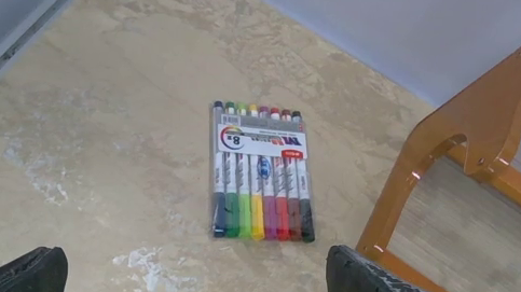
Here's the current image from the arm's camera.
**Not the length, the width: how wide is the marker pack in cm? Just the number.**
9.8

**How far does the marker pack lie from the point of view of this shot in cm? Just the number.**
45.1

